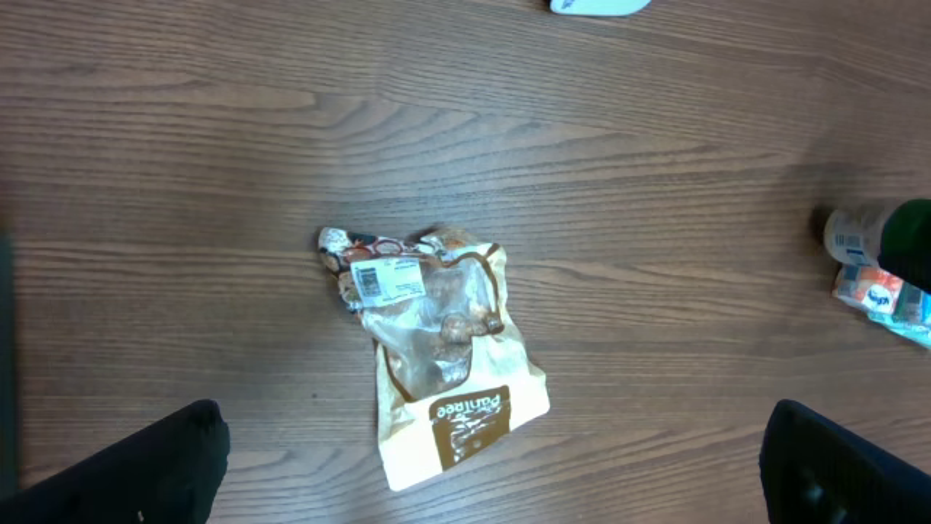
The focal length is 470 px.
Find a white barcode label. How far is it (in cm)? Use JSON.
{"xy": [389, 278], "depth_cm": 34.8}
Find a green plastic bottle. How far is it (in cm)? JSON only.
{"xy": [877, 233], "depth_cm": 42.4}
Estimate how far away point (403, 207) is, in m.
0.387
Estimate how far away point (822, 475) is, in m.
0.080
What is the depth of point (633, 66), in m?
0.427
